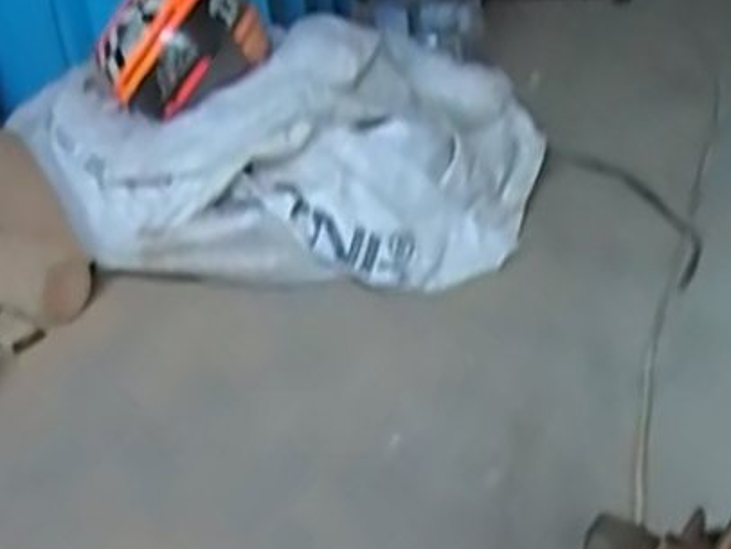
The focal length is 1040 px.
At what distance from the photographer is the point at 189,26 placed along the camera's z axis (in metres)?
1.565

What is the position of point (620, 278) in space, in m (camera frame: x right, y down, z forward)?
(0.378, 0.005, 1.564)

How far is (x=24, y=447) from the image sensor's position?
1270 mm

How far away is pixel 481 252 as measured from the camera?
5.345ft

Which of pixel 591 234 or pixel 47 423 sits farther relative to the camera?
pixel 591 234

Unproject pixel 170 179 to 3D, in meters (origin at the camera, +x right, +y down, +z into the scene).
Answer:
(-0.294, -0.144, 1.555)

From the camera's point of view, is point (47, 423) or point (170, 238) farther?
point (170, 238)

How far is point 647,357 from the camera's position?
140.2 centimetres

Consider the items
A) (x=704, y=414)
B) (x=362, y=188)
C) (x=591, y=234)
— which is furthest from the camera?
(x=591, y=234)

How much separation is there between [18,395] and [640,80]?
1.542 metres

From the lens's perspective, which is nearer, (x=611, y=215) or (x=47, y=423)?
(x=47, y=423)

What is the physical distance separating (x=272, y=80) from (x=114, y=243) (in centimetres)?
37.1

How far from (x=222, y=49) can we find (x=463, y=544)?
32.55 inches

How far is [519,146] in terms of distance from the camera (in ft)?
5.966

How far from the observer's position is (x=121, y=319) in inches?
60.94

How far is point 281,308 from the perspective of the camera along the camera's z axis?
1.496m

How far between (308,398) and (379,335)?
16.4cm

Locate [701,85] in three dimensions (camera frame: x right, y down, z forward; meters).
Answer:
(0.709, -0.400, 2.240)

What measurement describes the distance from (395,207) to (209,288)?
0.984ft

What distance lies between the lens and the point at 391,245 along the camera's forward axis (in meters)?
1.547

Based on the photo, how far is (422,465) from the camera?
3.907 feet

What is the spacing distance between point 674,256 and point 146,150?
83.1 cm

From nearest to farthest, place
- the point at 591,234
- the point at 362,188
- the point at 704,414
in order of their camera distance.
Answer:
the point at 704,414, the point at 362,188, the point at 591,234
